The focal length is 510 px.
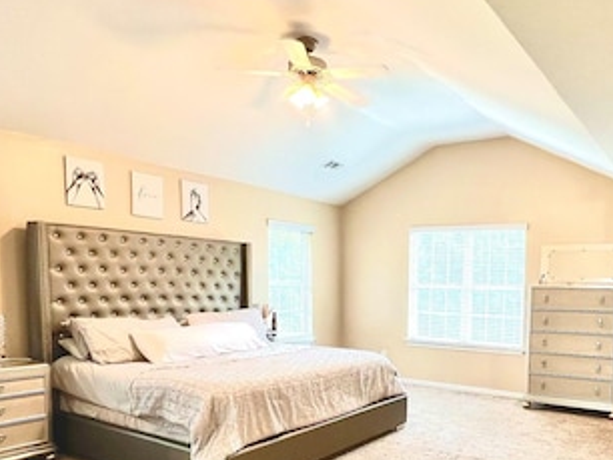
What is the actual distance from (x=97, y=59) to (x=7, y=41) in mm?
473

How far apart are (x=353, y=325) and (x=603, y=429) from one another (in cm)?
353

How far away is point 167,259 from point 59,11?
2.14 metres

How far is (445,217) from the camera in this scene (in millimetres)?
6043

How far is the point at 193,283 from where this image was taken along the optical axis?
17.2ft

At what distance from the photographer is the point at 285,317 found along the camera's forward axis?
20.6 ft

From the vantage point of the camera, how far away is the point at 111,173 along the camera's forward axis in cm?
493

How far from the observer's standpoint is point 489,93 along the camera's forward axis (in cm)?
340

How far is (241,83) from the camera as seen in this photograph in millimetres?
4442

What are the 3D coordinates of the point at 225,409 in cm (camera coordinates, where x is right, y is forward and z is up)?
(-45, 300, -106)

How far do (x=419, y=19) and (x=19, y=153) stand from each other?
129 inches

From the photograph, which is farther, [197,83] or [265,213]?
[265,213]

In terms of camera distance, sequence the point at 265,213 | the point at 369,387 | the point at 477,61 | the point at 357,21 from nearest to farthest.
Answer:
the point at 477,61
the point at 357,21
the point at 369,387
the point at 265,213

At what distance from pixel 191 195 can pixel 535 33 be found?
3864mm

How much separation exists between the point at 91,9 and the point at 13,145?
141cm

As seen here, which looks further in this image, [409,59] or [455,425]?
[455,425]

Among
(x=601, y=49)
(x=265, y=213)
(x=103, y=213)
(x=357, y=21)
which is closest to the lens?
(x=601, y=49)

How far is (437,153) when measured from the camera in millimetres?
6251

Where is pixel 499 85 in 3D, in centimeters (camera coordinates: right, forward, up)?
(118, 309, 85)

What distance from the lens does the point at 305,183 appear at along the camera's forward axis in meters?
6.20

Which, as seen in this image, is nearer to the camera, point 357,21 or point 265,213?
point 357,21

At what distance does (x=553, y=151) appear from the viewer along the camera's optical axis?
488 cm

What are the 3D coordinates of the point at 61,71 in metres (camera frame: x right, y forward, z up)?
(-1.51, 4.03, 0.96)
